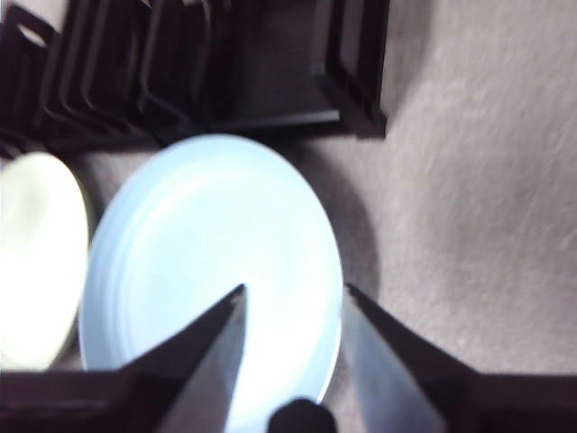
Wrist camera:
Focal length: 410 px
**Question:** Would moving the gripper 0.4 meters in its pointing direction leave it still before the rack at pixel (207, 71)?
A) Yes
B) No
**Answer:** B

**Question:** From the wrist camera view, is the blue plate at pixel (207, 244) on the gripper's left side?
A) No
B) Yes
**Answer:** B

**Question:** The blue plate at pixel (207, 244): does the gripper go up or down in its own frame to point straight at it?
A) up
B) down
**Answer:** B

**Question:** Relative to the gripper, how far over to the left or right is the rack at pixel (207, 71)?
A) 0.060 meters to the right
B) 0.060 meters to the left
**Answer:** B

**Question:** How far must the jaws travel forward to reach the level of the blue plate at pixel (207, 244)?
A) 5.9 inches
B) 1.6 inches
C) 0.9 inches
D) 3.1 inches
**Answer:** A

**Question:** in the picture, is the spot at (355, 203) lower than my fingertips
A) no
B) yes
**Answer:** A

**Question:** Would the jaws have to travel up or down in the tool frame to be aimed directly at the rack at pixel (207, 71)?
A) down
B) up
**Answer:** B

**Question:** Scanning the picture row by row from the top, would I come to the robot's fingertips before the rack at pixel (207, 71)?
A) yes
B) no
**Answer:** B

